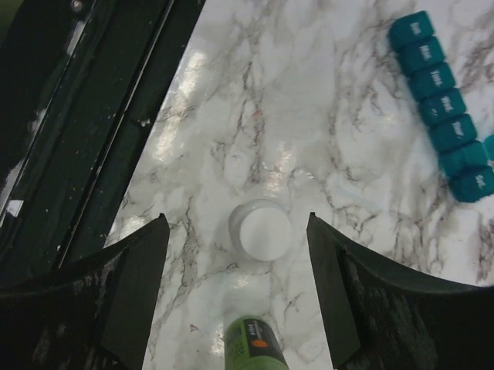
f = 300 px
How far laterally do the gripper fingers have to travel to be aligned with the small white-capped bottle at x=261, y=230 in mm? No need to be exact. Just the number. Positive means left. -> -15
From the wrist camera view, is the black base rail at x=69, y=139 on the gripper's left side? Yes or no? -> yes
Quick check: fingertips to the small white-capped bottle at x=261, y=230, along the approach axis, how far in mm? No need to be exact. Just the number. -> 34
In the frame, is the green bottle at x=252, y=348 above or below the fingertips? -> below
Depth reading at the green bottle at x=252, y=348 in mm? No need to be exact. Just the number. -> 228
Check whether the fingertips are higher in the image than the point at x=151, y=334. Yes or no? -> yes
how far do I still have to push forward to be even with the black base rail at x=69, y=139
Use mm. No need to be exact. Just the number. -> 143
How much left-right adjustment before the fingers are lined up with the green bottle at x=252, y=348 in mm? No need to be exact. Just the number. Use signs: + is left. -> -8
